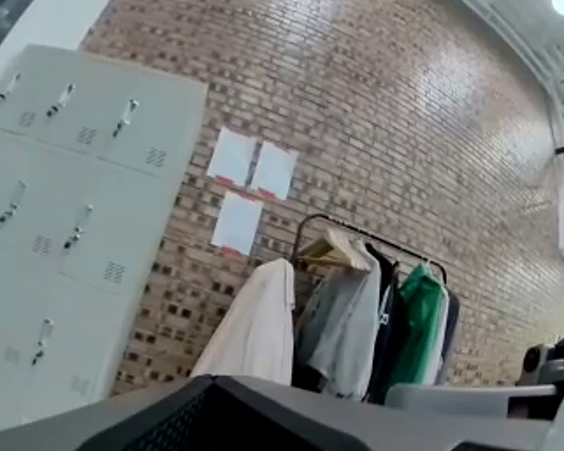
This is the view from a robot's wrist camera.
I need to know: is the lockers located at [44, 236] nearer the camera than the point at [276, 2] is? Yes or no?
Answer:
Yes.
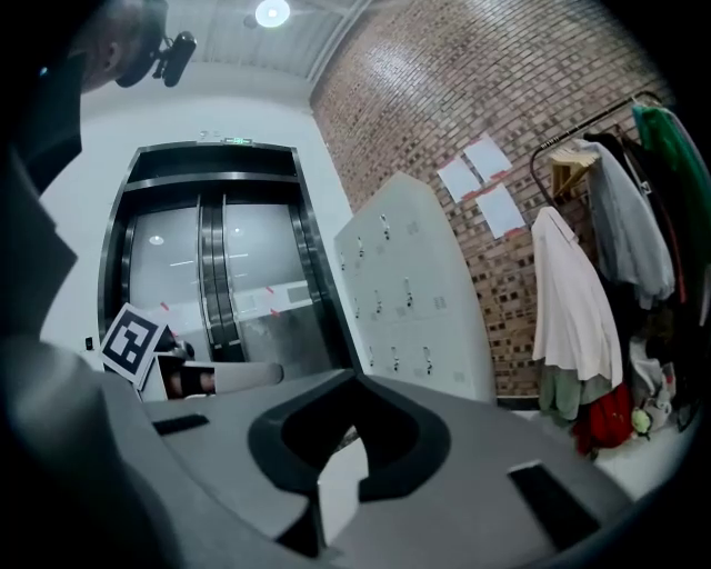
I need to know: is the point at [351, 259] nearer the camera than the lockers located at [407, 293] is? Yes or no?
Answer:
No.
